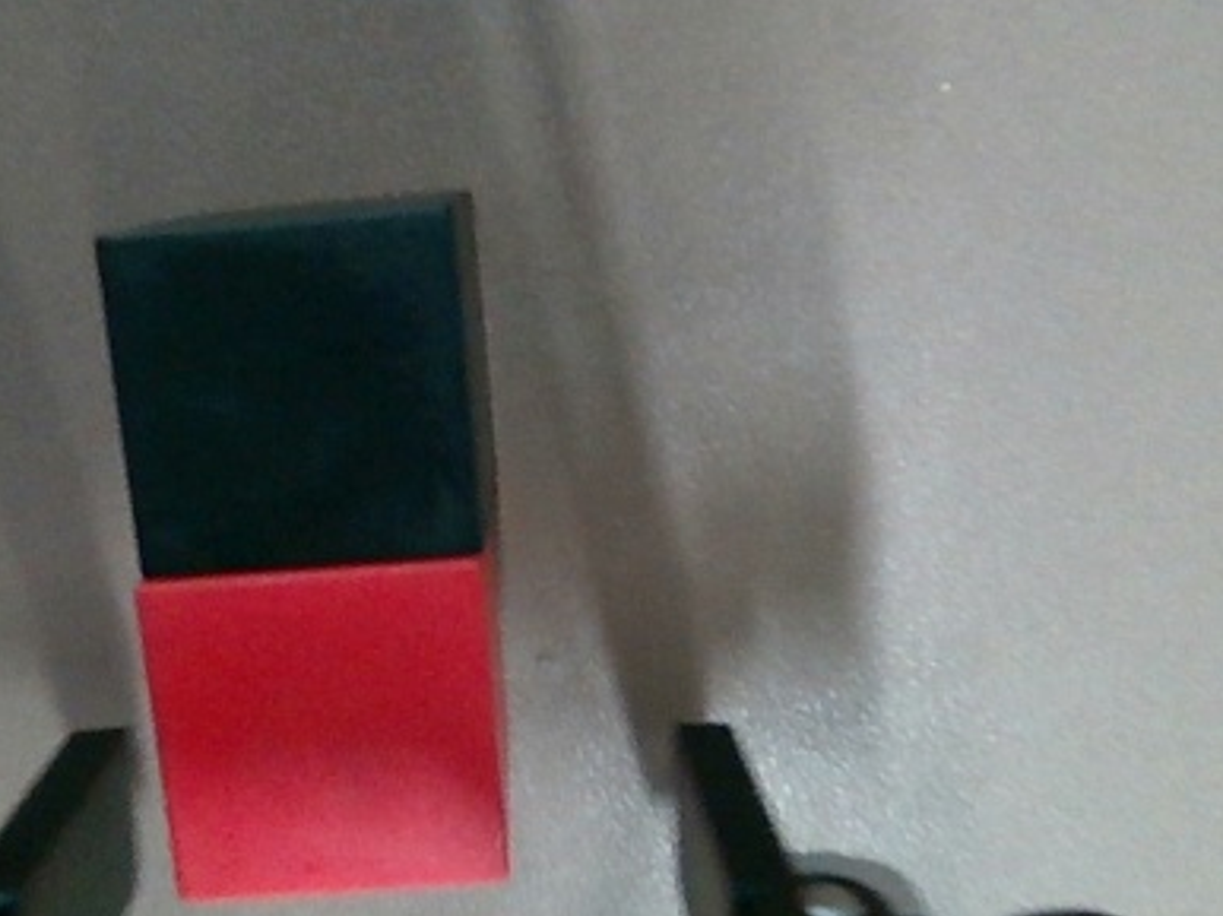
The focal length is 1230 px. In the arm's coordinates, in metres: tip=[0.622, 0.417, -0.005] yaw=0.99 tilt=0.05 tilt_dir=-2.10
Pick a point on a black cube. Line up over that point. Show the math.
Black cube: at (293, 378)
Going straight down, the gripper lands at: (402, 771)
Gap right in the image ≈ -0.005 m
Gap up in the image ≈ 0.060 m
Image right, in the arm's axes = (cos(yaw), sin(yaw)) = (cos(0.99), sin(0.99)) = (0.549, 0.836)
Image up, in the arm's axes = (-sin(yaw), cos(yaw)) = (-0.836, 0.549)
Move = gap right × image right + gap up × image up = -0.005 × (0.549, 0.836) + 0.060 × (-0.836, 0.549) = (-0.053, 0.029) m
New position = tip + move = (0.622, 0.417) + (-0.053, 0.029) = (0.569, 0.446) m
Length of the move = √((-0.053)² + 0.029²) = 0.060 m
Lined up before moving (within 0.02 m)? 0.060 ≥ 0.02, so no
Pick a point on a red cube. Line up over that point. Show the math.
Red cube: at (324, 724)
Going straight down, the gripper lands at: (402, 771)
Gap right in the image ≈ -0.003 m
Gap up in the image ≈ 0.025 m
Image right, in the arm's axes = (cos(yaw), sin(yaw)) = (cos(0.99), sin(0.99)) = (0.549, 0.836)
Image up, in the arm's axes = (-sin(yaw), cos(yaw)) = (-0.836, 0.549)
Move = gap right × image right + gap up × image up = -0.003 × (0.549, 0.836) + 0.025 × (-0.836, 0.549) = (-0.023, 0.011) m
New position = tip + move = (0.622, 0.417) + (-0.023, 0.011) = (0.599, 0.428) m
Length of the move = √((-0.023)² + 0.011²) = 0.025 m
Lined up before moving (within 0.02 m)? 0.025 ≥ 0.02, so no
